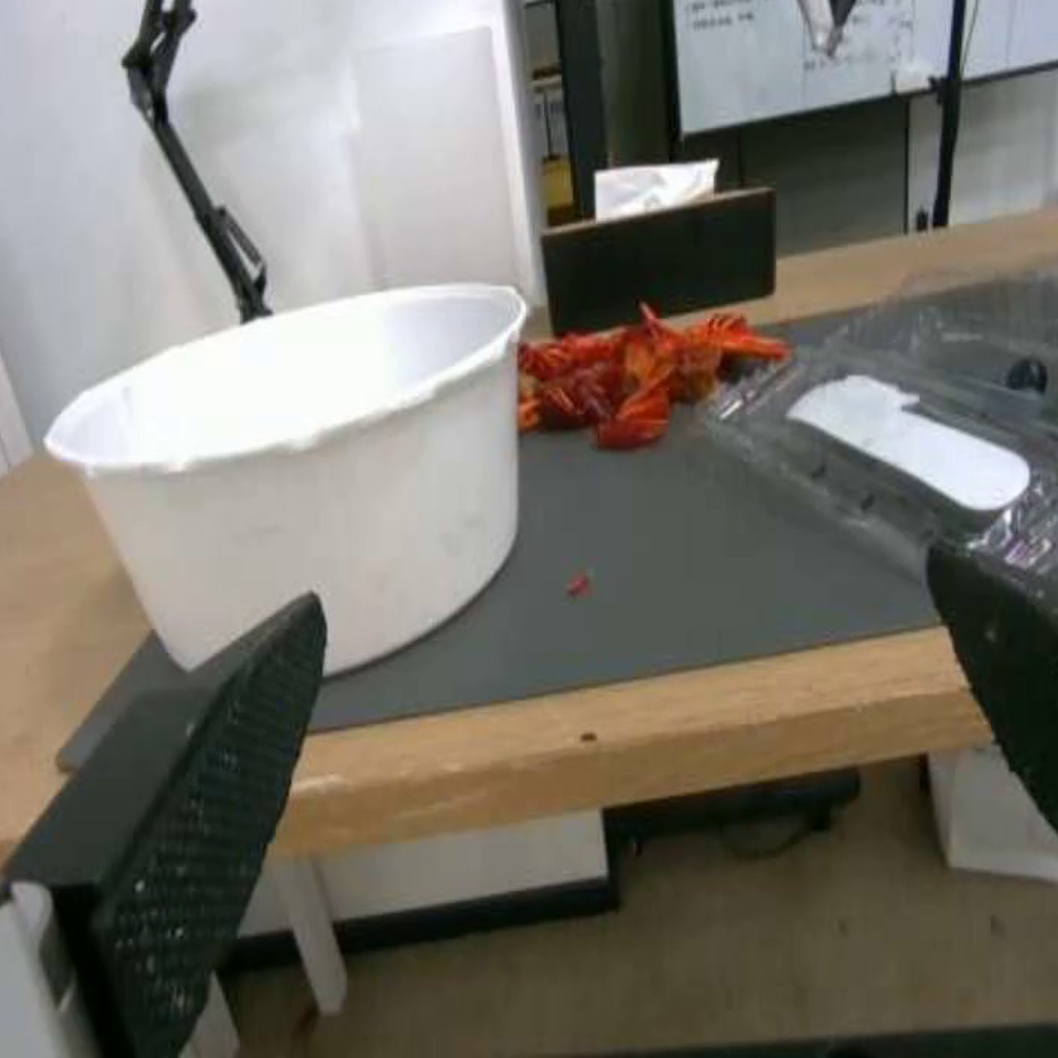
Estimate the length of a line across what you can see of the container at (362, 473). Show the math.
Physical span ~ 17.6 cm
Endpoints: (120, 556), (515, 421)
Apparent span = sqrt((515 - 120)**2 + (556 - 421)**2) = 417 px
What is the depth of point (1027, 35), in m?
2.40
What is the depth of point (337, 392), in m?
0.46
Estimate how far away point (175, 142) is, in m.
0.72
